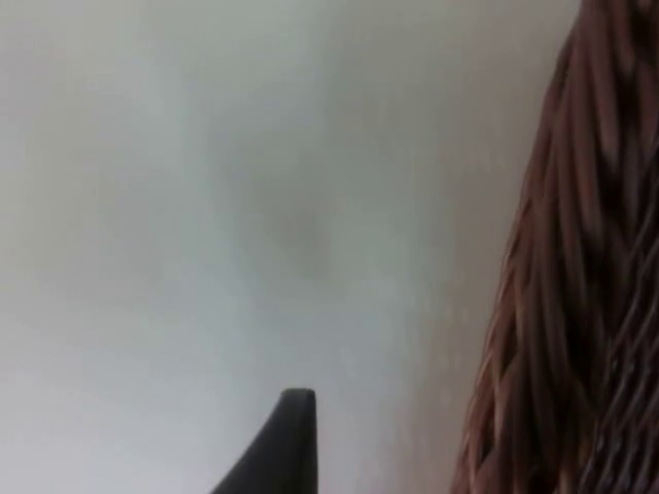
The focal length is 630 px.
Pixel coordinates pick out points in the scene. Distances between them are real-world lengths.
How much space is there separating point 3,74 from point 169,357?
7.8 cm

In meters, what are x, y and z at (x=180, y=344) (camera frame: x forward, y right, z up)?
(0.163, -0.039, -0.022)

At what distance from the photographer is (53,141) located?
150 millimetres

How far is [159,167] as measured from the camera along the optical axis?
155 millimetres

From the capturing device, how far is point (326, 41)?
0.158 m

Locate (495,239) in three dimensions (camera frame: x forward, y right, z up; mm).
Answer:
(174, 45, 5)

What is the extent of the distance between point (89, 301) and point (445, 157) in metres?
0.098

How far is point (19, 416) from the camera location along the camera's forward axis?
0.521ft

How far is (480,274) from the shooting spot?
0.175 meters

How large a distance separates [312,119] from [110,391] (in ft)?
0.283

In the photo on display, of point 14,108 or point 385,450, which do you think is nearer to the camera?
point 14,108

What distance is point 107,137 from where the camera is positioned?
152 mm

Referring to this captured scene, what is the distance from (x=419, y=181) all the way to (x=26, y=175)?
0.097 metres

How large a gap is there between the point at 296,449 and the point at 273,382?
4.8 cm

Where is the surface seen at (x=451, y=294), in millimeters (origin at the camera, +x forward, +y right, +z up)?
(174, 33, -10)

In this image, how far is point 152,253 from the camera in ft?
0.520

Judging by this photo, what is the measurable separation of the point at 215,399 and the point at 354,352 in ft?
0.128

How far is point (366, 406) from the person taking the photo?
0.576 ft

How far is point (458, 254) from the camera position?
6.81 inches
